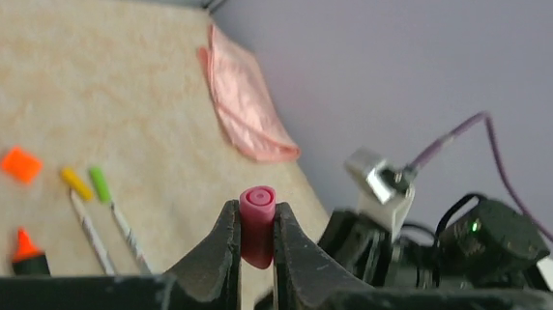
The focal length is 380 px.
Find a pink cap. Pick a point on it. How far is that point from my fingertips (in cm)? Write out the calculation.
Where the fingertips would meet: pixel (260, 211), depth ~ 14.9 cm
Pink cap: pixel (256, 206), depth ~ 12.2 cm
Ahead = object depth - fingertip depth = 12.2 - 14.9 = -2.7 cm
Right of the fingertips ~ -0.1 cm
Down from the fingertips ~ -0.5 cm
Distance = sqrt(ahead**2 + right**2 + down**2) = sqrt((-2.7)**2 + (-0.1)**2 + (-0.5)**2) = 2.7 cm
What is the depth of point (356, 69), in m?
0.824
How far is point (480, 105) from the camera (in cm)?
74.4
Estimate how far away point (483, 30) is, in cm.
70.6
